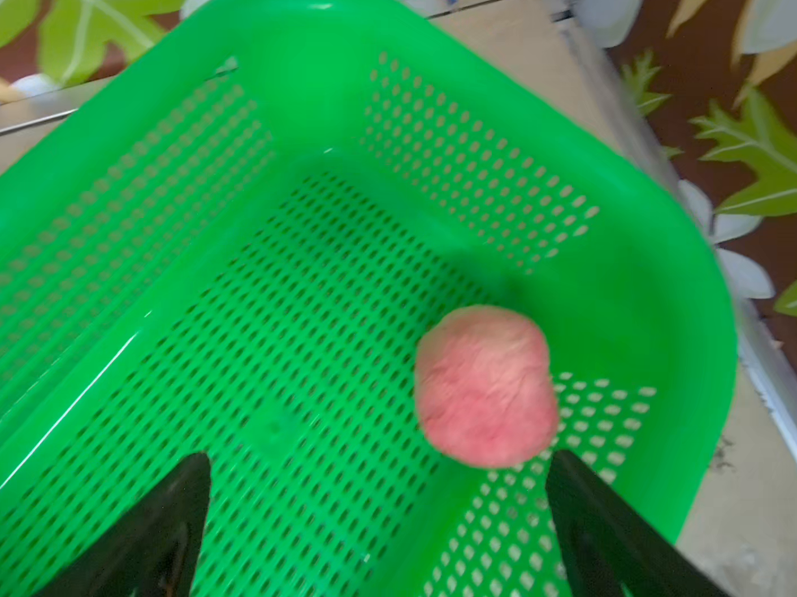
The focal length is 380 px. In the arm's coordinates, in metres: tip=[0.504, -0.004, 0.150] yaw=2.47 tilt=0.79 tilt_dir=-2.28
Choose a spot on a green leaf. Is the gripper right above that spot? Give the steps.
Green leaf: at (105, 3)
Going straight down, the gripper lands at: (369, 430)
Error right in the picture: about -0.182 m
Error up in the picture: about 0.246 m
Picture right, in the arm's axes = (cos(yaw), sin(yaw)) = (cos(2.47), sin(2.47)) = (-0.783, 0.622)
Picture up, in the arm's axes = (-sin(yaw), cos(yaw)) = (-0.622, -0.783)
Move = error right * picture right + error up * picture up = -0.182 * (-0.783, 0.622) + 0.246 * (-0.622, -0.783) = (-0.011, -0.306) m
New position = tip + move = (0.504, -0.004) + (-0.011, -0.306) = (0.493, -0.310) m
Length of the move = sqrt((-0.011)^2 + (-0.306)^2) = 0.306 m
Lined up (within 0.02 m)? 0.306 >= 0.02, so no
